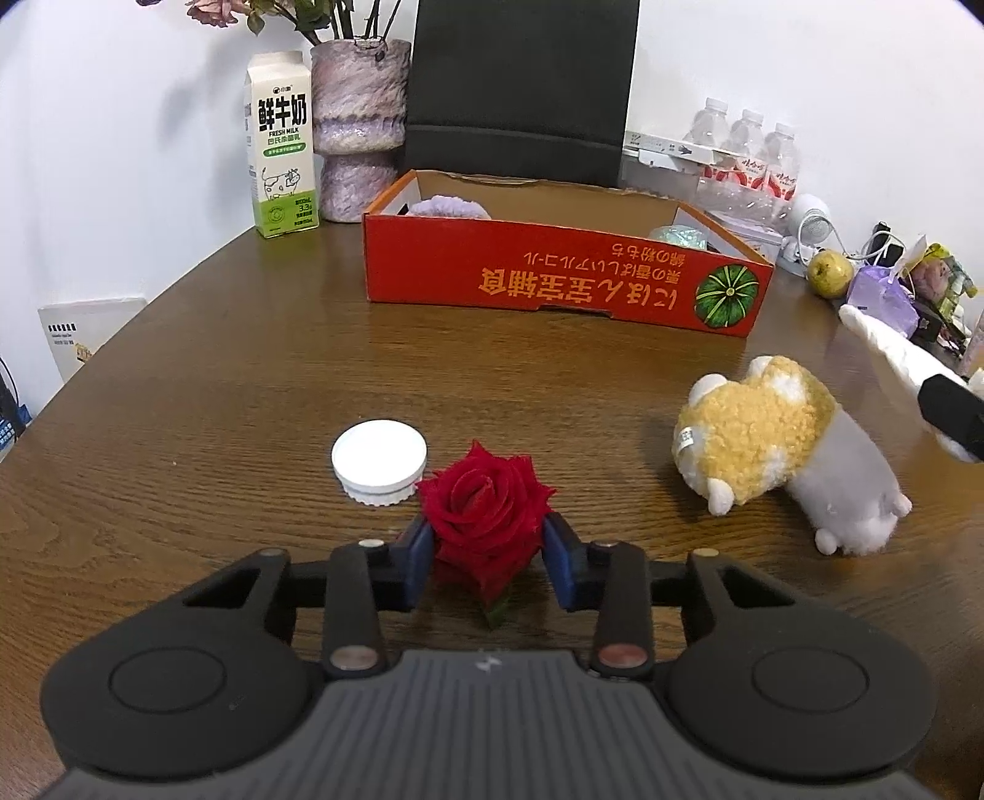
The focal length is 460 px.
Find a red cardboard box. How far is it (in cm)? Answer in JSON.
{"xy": [565, 245], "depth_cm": 30.4}
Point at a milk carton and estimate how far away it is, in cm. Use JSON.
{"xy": [278, 79], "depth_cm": 36.6}
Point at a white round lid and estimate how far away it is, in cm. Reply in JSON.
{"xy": [377, 456], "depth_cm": 18.6}
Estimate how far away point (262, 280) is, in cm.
36.8
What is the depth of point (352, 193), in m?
0.497
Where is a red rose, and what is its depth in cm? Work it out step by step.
Pixel: (486, 506)
Opposite edges: (434, 475), (530, 559)
Size in pixels = sqrt((530 - 434)**2 + (559 - 475)**2) = 128 px
Physical size ~ 4.2 cm
Distance from the camera = focal length * physical size / size in pixels = 460 * 4.2 / 128 = 15.1 cm
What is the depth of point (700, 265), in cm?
30.8
